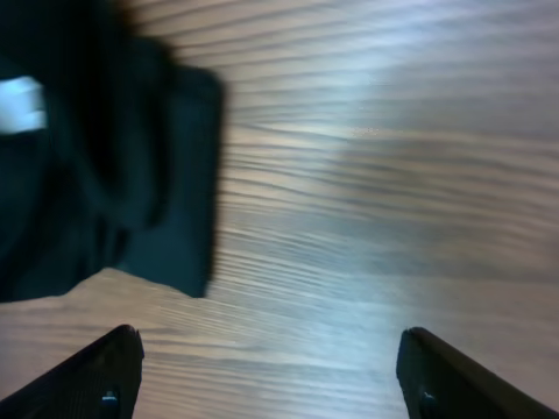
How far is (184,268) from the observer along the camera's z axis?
26.9 centimetres

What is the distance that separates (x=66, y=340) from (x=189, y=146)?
242 mm

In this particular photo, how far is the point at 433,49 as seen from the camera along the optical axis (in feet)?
0.635

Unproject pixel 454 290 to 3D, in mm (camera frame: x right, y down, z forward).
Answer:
(104, 48, 227)

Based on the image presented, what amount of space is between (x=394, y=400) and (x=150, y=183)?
222 mm

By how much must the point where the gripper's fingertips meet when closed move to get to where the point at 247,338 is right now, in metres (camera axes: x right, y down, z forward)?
(-0.021, 0.063, 0.190)

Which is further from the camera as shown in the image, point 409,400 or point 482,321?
point 482,321

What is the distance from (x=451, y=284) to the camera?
0.745 feet

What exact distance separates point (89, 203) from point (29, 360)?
22.8 centimetres

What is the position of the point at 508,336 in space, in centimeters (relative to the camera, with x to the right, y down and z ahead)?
(13.6, 7.6, 22.7)

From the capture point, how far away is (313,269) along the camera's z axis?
0.251 m

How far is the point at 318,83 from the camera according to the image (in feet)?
0.704

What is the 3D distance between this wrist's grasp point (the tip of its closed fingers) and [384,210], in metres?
0.150

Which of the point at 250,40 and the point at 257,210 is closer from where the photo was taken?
the point at 250,40

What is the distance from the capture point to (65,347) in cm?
35.2

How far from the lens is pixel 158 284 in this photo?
294 mm

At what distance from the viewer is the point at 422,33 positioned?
0.632ft

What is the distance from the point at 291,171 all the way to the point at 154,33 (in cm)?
12.3

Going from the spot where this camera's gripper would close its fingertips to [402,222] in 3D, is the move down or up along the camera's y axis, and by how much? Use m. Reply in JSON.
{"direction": "up", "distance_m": 0.027}

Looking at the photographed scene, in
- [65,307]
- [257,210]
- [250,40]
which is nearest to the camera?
[250,40]

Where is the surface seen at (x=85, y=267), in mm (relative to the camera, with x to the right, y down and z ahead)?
(-146, 44, 280)

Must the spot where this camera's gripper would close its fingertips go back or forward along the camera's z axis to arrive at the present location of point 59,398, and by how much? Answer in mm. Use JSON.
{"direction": "back", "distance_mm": 36}

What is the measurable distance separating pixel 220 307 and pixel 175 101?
15.1 cm

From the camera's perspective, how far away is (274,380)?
0.289 metres

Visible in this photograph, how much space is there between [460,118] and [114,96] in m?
0.201

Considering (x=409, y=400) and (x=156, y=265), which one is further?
(x=156, y=265)

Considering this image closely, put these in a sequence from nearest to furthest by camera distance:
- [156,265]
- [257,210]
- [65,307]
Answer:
1. [257,210]
2. [156,265]
3. [65,307]
